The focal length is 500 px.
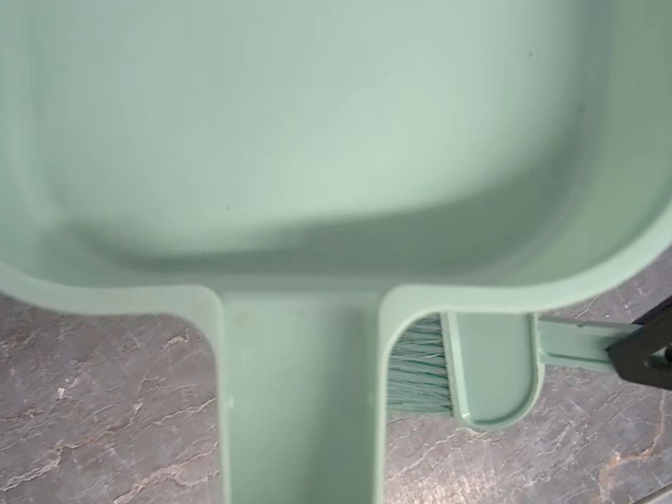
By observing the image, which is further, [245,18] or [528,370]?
[528,370]

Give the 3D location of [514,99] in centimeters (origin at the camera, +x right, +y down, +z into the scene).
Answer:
(3.8, -3.0, 11.5)

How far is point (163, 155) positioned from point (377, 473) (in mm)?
76

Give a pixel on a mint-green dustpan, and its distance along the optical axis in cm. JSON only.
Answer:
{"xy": [300, 68], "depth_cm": 11.3}

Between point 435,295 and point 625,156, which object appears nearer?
point 435,295

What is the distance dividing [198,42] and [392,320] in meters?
0.07

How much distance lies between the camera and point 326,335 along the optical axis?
0.251 feet

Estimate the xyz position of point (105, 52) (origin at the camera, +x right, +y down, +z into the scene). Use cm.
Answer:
(-5.0, -4.0, 10.9)

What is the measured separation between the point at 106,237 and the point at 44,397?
21.7 cm

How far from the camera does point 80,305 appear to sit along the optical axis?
7.3 cm

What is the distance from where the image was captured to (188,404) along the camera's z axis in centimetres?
29.1

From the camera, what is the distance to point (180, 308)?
0.07 m

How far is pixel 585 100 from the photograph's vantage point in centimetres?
11.3

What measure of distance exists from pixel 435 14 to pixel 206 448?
254 millimetres

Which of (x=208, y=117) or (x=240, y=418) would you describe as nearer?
(x=240, y=418)

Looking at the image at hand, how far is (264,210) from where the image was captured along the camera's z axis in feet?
0.36

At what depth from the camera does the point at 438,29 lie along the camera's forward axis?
0.12 m

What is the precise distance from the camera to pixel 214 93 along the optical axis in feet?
0.36
